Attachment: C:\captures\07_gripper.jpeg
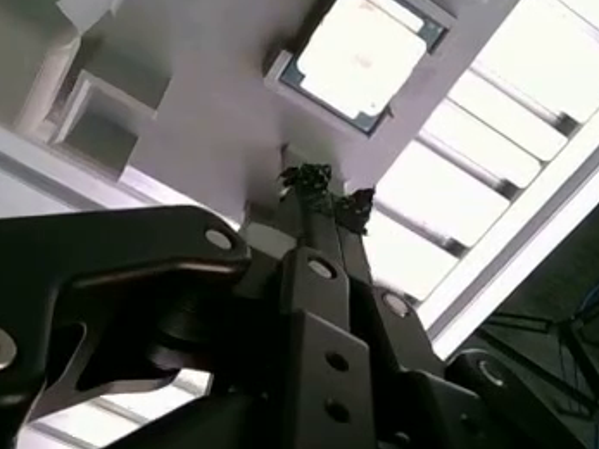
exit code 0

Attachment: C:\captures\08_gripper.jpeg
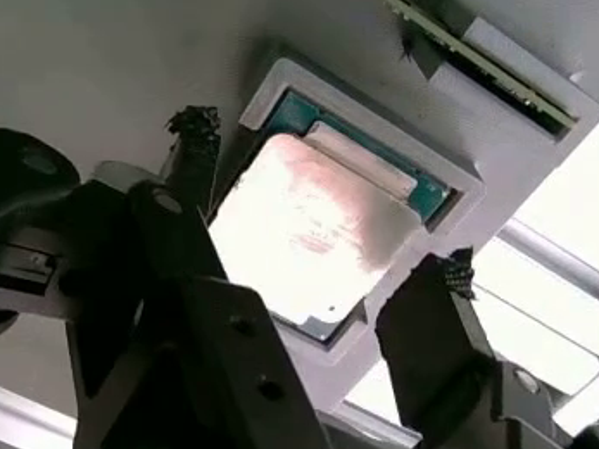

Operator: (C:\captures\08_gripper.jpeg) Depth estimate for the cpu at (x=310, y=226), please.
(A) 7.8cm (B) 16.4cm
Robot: B
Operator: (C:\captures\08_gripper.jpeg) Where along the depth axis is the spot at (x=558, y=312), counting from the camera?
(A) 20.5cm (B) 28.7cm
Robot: A
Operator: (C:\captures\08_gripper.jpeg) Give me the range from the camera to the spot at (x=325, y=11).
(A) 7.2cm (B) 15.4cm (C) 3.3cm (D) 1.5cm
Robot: B
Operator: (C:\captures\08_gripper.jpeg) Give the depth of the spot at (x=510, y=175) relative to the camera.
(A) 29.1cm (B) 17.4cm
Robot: B
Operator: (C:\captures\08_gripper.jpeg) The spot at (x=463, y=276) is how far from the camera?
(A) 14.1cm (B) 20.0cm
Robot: A
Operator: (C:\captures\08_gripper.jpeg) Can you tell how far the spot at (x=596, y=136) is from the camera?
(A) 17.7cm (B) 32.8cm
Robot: A
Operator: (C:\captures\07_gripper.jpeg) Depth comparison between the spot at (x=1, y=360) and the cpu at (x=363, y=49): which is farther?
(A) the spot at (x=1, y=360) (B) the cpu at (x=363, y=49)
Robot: B
